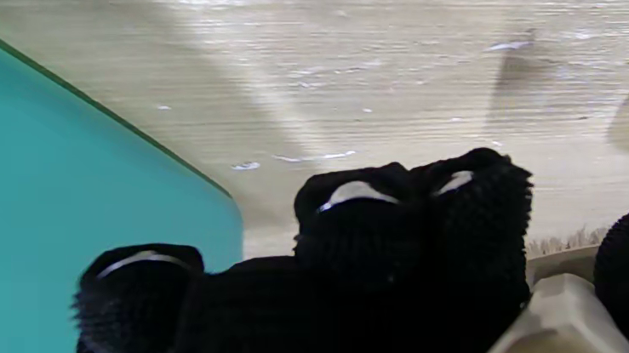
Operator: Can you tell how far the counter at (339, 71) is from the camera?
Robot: 7.2 in
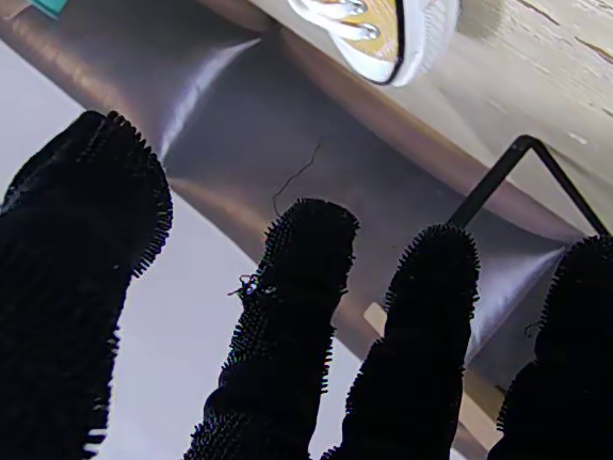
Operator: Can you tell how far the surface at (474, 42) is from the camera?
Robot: 12.4 in
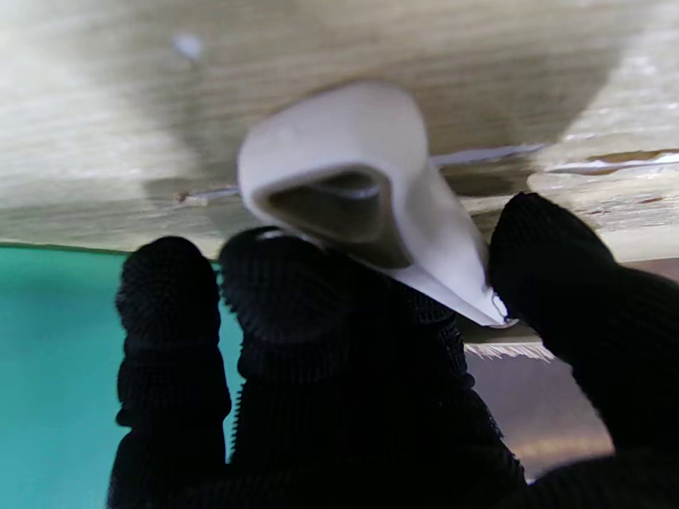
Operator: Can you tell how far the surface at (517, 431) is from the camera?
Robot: 16.3 in
